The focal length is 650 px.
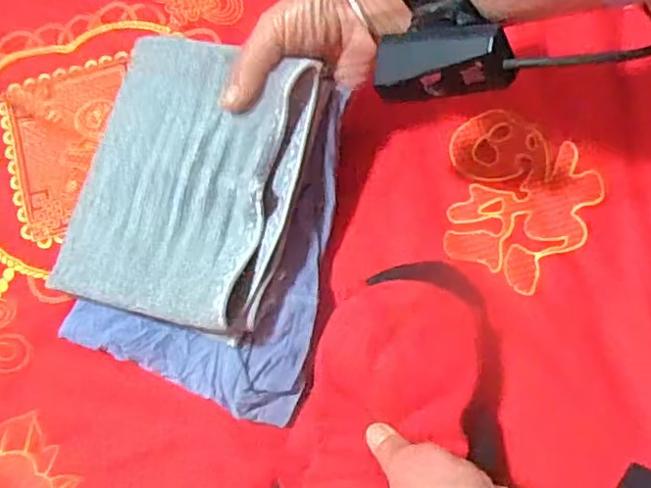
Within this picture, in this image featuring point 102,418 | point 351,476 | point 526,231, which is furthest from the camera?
point 526,231

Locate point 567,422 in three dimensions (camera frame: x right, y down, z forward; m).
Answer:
(0.147, 0.109, 0.394)

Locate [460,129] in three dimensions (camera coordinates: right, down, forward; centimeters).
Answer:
(9.3, -7.9, 44.6)

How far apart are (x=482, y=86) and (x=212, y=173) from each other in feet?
0.533

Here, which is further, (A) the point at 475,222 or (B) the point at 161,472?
(A) the point at 475,222

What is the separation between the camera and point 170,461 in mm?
378

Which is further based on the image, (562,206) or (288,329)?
(562,206)

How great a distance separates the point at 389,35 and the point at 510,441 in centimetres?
24.9

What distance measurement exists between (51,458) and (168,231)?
0.149 m

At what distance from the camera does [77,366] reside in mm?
397

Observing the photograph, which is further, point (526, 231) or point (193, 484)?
point (526, 231)

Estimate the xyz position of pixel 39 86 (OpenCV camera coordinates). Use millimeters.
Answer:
(-203, -112, 460)

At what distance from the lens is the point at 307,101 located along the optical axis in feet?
1.241

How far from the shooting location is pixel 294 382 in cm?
38.5

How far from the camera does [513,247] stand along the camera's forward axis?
1.388 ft

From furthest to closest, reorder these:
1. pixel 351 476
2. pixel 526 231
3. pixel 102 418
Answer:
pixel 526 231 > pixel 102 418 > pixel 351 476

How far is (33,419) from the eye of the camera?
1.264ft

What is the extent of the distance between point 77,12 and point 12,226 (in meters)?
0.178

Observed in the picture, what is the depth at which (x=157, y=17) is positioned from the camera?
48.1 cm

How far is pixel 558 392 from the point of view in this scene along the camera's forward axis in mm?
399

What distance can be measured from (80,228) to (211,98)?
4.43 inches

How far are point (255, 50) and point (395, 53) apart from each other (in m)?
0.084

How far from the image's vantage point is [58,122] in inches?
17.74
